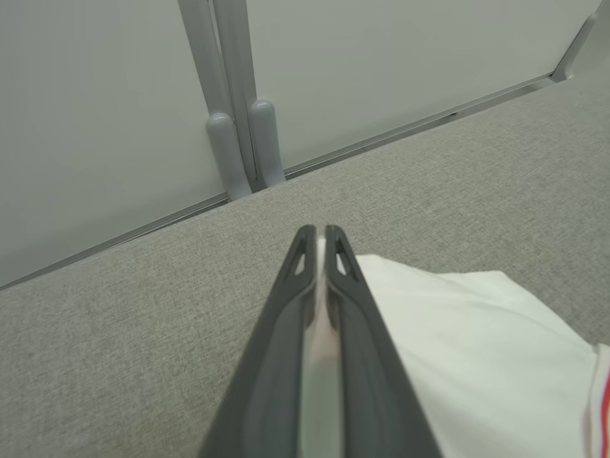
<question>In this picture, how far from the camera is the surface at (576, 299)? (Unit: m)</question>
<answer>0.152</answer>
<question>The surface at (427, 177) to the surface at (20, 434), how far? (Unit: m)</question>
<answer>0.255</answer>
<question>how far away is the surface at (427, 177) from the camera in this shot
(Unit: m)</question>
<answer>0.219</answer>
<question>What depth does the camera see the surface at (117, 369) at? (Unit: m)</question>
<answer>0.137</answer>
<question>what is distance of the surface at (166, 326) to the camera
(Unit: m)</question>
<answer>0.150</answer>
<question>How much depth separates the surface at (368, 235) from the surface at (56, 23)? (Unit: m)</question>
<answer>0.073</answer>
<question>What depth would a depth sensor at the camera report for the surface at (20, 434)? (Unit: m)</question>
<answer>0.121</answer>
